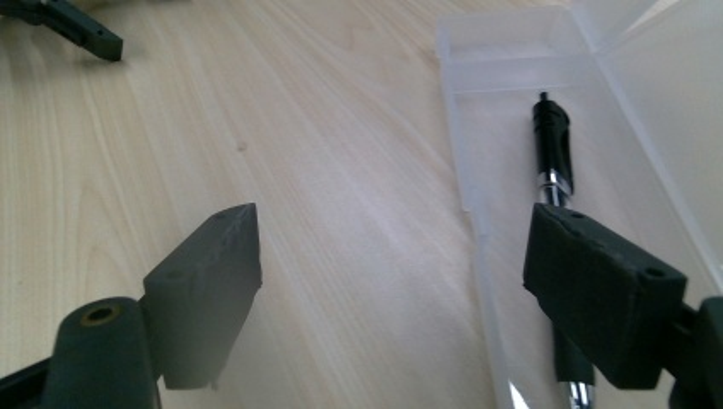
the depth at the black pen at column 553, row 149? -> The estimated depth of the black pen at column 553, row 149 from the camera is 16.4 centimeters.
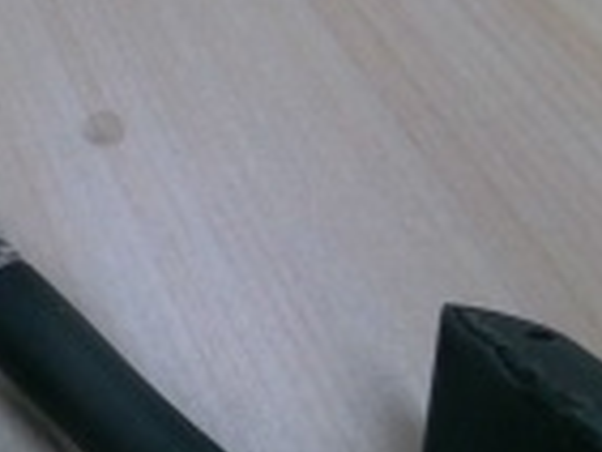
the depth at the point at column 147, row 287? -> The estimated depth of the point at column 147, row 287 from the camera is 11.9 centimeters.
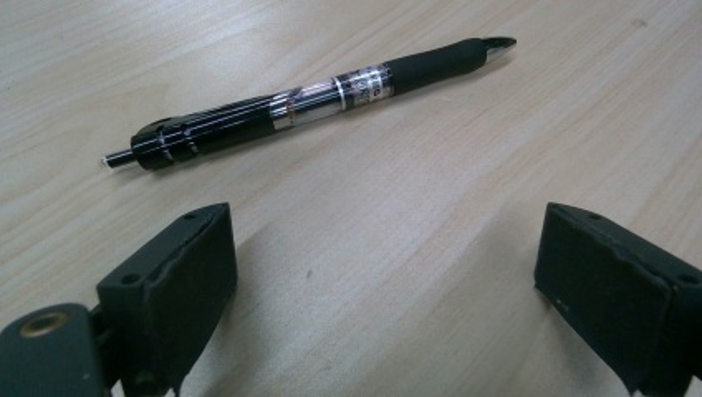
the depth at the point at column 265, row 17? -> The estimated depth of the point at column 265, row 17 from the camera is 15.6 centimeters.
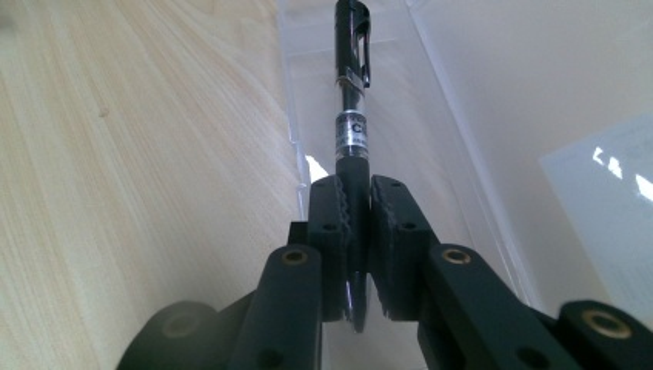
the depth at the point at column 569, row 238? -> The estimated depth of the point at column 569, row 238 from the camera is 13.8 centimeters.
